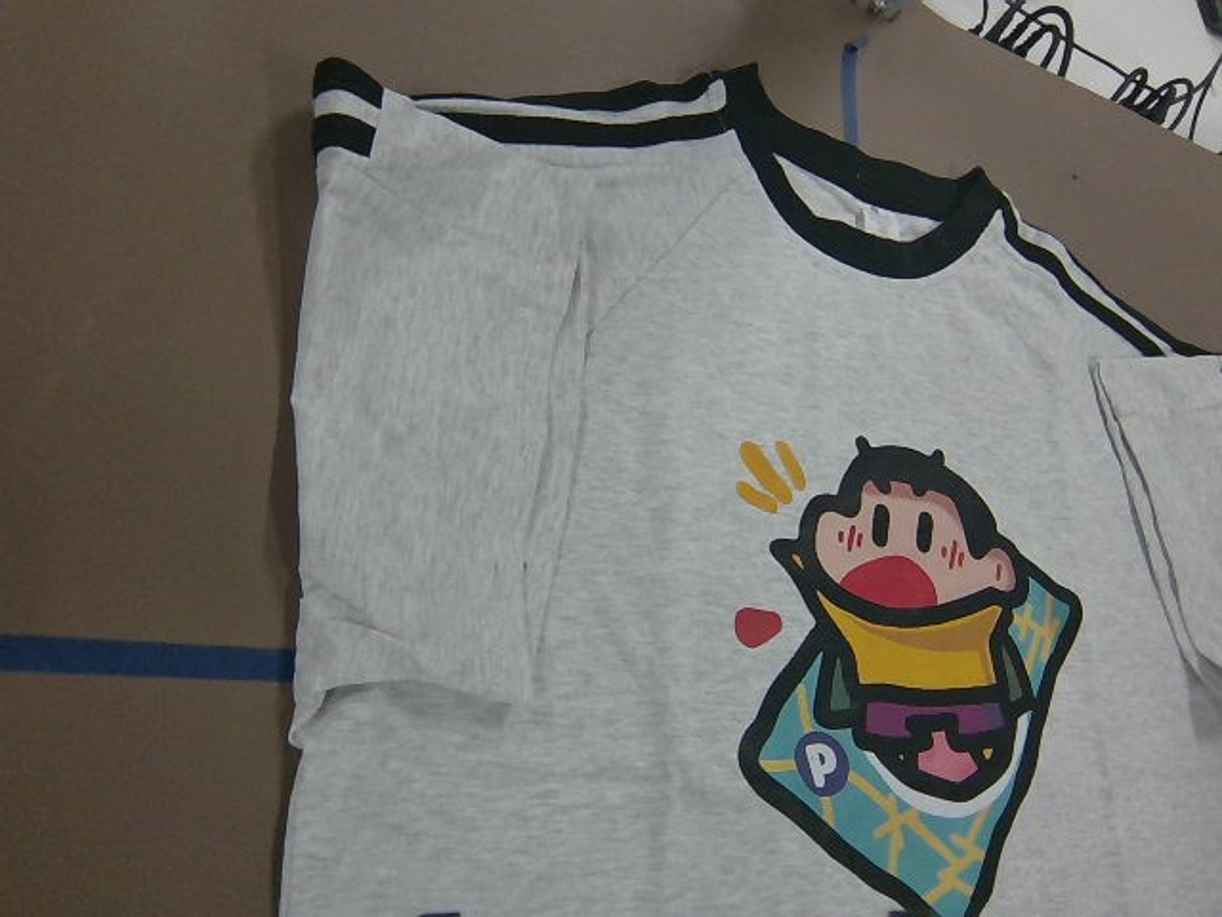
Estimate the distance from the camera to the sleeve at (443, 314). No need to be exact. Reply in plain English.
Answer: The camera sees the sleeve at (443, 314) at a depth of 34 cm.
Could you tell me whether the sleeve at (443, 314) would fit into a gap 8 cm wide?
Answer: No
